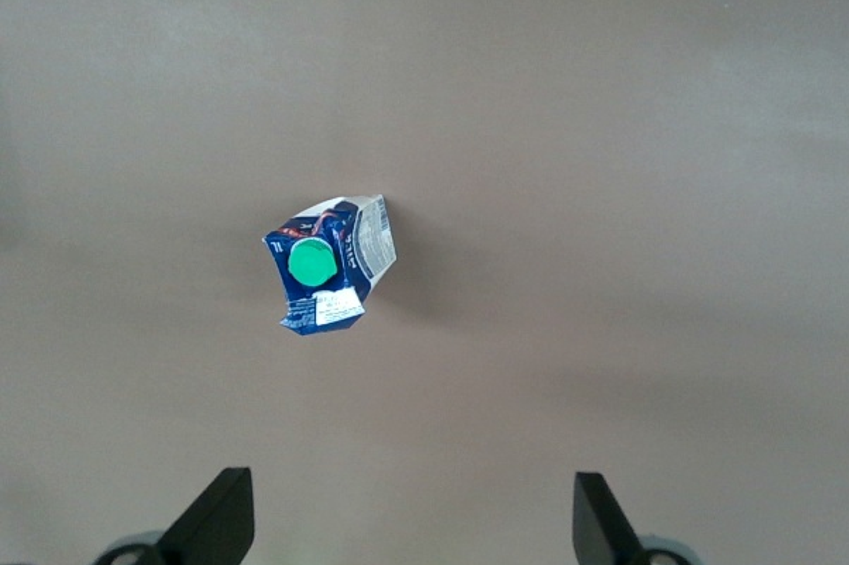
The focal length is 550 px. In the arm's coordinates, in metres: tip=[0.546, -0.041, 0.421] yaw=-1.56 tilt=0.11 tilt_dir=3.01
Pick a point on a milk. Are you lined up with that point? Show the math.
Milk: at (327, 283)
Spot straight below the gripper: (446, 254)
Gap right in the image ≈ -0.080 m
Gap up in the image ≈ 0.011 m, after correcting for the viewing angle (in raw pixels, the point is below the landing spot)
Image right, in the arm's axes = (cos(yaw), sin(yaw)) = (cos(-1.56), sin(-1.56)) = (0.011, -1.000)
Image up, in the arm's axes = (-sin(yaw), cos(yaw)) = (1.000, 0.011)
Move = gap right × image right + gap up × image up = -0.080 × (0.011, -1.000) + 0.011 × (1.000, 0.011) = (0.010, 0.080) m
New position = tip + move = (0.546, -0.041) + (0.010, 0.080) = (0.556, 0.039) m
Distance to move = √(0.010² + 0.080²) = 0.081 m
Lined up (within 0.02 m)? 0.081 ≥ 0.02, so no
